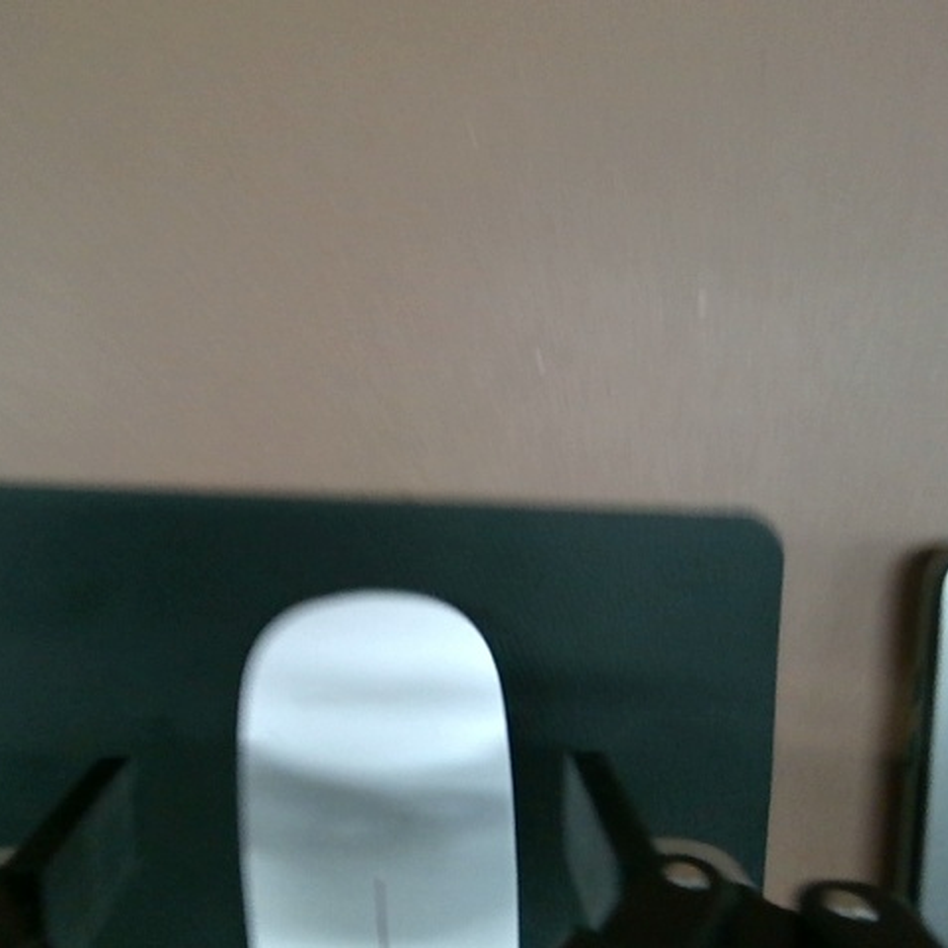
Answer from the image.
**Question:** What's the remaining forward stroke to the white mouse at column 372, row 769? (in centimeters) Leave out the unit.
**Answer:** 1.2

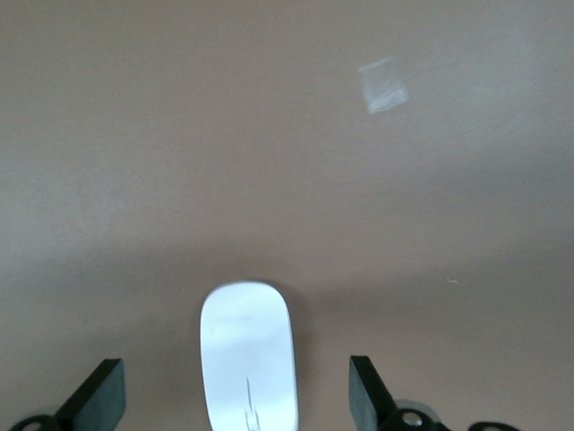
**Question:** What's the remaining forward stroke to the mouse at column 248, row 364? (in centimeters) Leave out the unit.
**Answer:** 8.6

